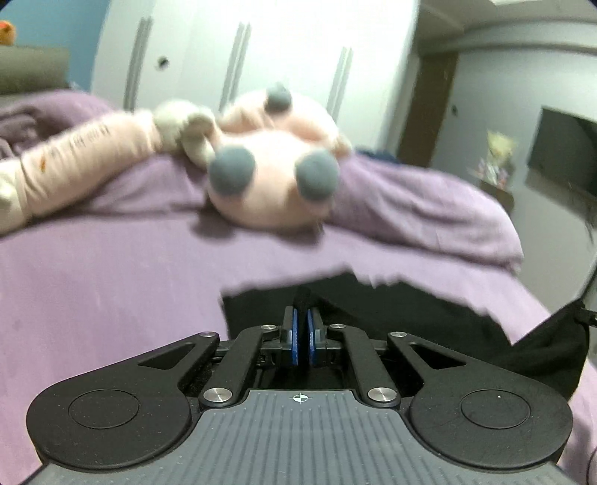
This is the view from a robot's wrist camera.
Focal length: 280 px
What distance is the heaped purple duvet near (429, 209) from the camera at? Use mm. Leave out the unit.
660

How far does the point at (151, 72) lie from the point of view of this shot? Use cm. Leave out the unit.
160.3

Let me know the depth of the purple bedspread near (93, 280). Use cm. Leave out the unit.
32.8

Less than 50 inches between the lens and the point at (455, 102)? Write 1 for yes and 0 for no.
0

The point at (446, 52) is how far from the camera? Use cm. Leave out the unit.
253.5

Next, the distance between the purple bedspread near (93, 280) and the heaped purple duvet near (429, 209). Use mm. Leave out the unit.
733

